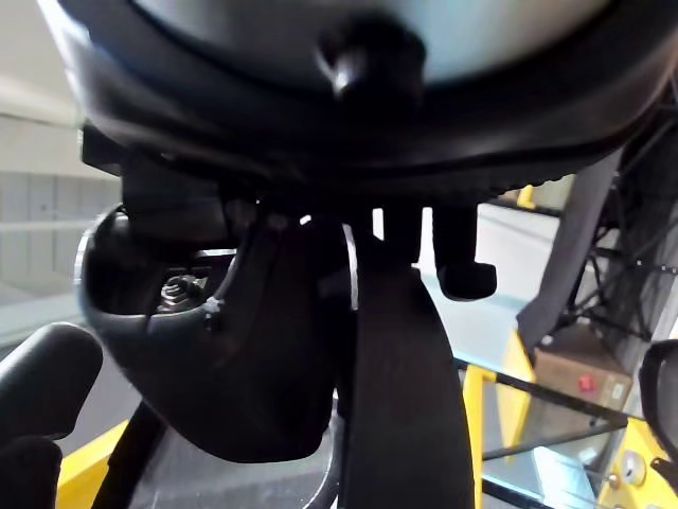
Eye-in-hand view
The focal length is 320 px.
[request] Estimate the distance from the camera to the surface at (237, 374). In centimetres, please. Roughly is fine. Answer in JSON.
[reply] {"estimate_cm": 6}
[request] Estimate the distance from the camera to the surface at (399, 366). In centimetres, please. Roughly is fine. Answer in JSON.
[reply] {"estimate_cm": 7}
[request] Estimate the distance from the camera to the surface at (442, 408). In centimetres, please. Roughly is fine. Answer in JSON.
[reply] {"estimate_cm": 6}
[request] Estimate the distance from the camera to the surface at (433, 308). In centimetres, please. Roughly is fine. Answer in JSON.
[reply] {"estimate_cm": 8}
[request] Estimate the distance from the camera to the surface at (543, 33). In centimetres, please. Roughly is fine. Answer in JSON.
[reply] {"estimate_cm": 5}
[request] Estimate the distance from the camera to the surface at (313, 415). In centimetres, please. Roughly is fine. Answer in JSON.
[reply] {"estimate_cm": 8}
